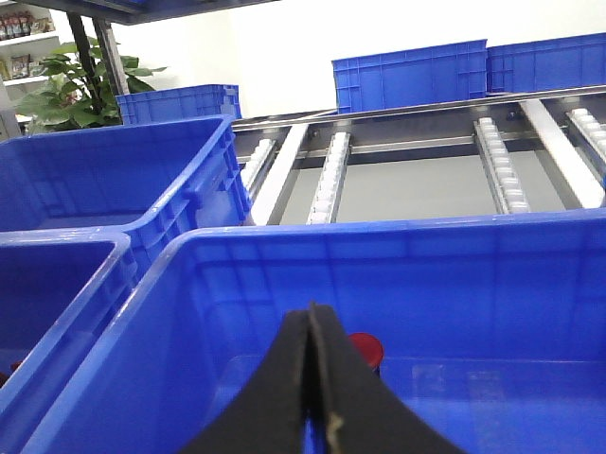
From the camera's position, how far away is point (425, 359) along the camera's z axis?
17.40 inches

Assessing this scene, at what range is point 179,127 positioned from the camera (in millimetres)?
693

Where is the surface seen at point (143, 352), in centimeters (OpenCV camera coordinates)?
(-12.2, 10.1, 34.9)

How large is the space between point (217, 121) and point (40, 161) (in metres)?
0.34

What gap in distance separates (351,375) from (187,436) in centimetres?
37.1

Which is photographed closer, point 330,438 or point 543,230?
point 330,438

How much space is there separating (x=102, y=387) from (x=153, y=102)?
1490 mm

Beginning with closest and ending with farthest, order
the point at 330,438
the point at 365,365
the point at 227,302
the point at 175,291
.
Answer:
the point at 330,438 < the point at 365,365 < the point at 175,291 < the point at 227,302

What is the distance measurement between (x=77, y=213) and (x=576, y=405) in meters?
0.79

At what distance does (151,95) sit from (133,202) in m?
0.96

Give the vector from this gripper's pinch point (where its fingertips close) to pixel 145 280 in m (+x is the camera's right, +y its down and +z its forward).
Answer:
(-0.130, 0.019, 0.256)

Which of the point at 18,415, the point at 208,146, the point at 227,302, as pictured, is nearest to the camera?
the point at 18,415

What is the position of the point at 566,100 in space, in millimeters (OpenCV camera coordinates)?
(477, -214, 859)

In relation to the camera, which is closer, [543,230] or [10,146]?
[543,230]

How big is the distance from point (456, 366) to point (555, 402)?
82mm

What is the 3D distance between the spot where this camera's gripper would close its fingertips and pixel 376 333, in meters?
0.33

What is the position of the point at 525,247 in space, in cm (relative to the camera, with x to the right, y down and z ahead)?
(16.8, 2.3, 36.0)

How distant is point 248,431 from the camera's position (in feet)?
0.22

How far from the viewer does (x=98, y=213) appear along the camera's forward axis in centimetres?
81.7

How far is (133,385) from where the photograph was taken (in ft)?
1.10

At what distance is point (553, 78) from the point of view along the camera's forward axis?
52.27 inches

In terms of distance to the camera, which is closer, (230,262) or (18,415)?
(18,415)

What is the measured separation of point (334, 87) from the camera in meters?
1.27

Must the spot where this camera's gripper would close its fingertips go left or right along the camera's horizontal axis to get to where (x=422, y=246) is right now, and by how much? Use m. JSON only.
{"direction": "right", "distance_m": 0.093}

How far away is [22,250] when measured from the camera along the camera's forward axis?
1.502 feet

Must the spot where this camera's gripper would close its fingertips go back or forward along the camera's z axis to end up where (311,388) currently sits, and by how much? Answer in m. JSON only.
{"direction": "back", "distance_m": 0.021}

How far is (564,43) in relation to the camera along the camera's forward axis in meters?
1.29
